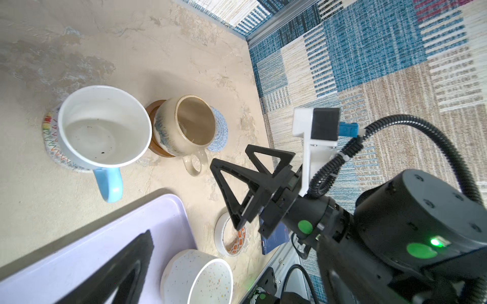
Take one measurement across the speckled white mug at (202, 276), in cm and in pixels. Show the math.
Real span ≈ 11.4 cm
Edge pixels: (162, 276), (232, 276)
Span in the image = 232 − 162 = 70 px
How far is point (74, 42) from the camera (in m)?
0.260
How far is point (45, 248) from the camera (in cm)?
20.5
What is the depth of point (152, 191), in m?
0.307
